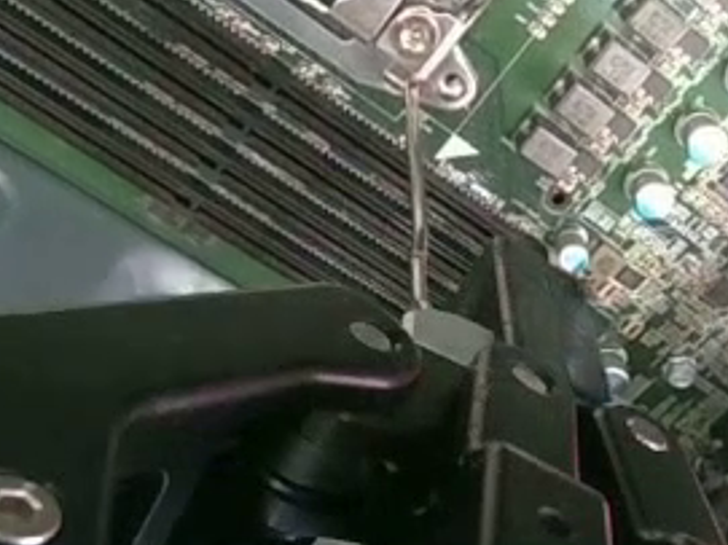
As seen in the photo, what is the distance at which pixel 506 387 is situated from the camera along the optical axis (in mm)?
116

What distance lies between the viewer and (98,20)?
0.208 m

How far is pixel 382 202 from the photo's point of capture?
223mm

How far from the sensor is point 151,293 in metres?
0.235

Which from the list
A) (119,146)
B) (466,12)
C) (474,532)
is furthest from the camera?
(119,146)

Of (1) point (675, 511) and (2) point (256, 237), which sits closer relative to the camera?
(1) point (675, 511)

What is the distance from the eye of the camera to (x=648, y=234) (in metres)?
0.225

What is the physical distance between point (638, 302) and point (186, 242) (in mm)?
99

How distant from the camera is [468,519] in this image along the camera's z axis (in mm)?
90

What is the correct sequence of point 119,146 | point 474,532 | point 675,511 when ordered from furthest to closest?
point 119,146
point 675,511
point 474,532

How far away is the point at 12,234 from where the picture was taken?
227mm

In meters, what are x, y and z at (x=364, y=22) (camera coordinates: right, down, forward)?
(0.000, -0.046, 0.201)

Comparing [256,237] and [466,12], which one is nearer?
[466,12]

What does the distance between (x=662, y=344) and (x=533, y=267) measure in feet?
0.307

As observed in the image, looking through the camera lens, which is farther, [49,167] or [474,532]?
[49,167]

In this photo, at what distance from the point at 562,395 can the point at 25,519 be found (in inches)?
2.65

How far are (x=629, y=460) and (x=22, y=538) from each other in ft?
0.228

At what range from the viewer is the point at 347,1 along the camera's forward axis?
7.83 inches

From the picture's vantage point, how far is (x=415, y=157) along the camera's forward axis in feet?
0.708

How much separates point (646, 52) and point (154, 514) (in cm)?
14.6

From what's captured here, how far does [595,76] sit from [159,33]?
83 millimetres

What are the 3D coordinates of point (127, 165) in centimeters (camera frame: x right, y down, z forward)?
(-4.8, -2.1, 22.3)

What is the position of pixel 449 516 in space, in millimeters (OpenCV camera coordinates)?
(8, 22, 95)
